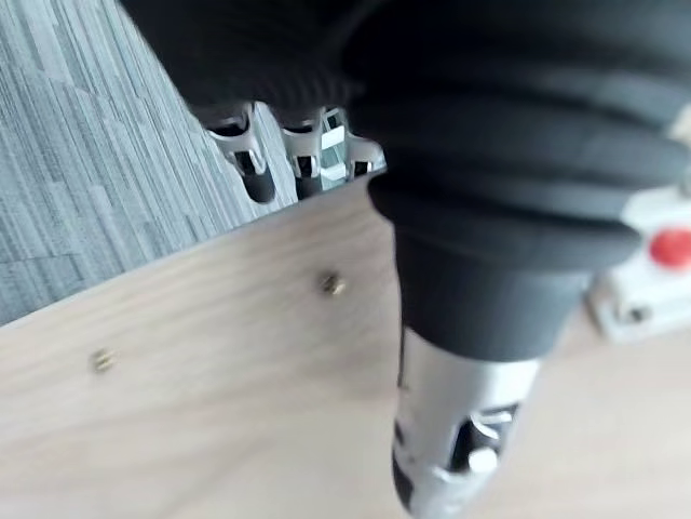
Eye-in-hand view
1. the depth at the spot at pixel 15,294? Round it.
24in
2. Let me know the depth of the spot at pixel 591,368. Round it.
4in
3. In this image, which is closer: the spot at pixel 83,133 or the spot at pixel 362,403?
the spot at pixel 362,403
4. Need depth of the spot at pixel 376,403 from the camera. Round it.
4in
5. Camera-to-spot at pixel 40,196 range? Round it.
28in
